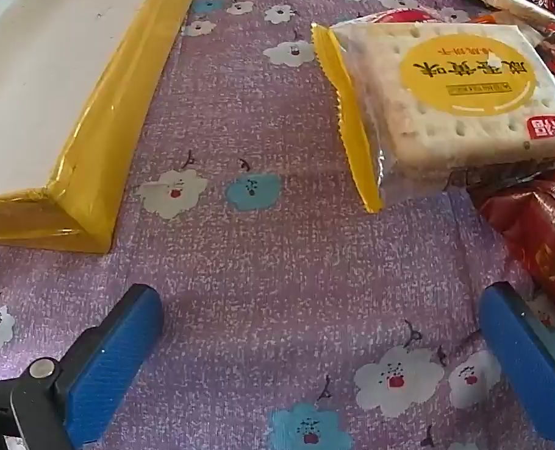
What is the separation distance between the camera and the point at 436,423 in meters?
0.08

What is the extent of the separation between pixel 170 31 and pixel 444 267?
0.533 ft

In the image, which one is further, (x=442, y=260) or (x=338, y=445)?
(x=442, y=260)

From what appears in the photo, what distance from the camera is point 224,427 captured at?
90mm

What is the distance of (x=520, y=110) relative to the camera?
0.09 meters

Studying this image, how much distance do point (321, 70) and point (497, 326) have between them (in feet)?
0.42

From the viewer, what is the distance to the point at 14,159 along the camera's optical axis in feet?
0.47

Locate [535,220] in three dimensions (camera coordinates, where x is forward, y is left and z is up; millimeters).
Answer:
(91, -75, -1)

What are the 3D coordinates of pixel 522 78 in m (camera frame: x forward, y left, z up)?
(0.098, -0.080, 0.047)

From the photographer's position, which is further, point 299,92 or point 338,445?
point 299,92

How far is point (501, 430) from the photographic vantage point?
0.258ft

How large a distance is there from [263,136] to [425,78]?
0.07 meters

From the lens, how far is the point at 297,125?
141mm

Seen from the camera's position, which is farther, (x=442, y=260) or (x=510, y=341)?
(x=442, y=260)

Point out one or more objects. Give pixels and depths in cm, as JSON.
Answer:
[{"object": "empty yellow tray", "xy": [16, 84], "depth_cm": 17.6}]

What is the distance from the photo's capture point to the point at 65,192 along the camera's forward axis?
9.5cm

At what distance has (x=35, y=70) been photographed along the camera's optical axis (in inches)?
6.99

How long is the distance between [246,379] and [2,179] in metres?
0.14
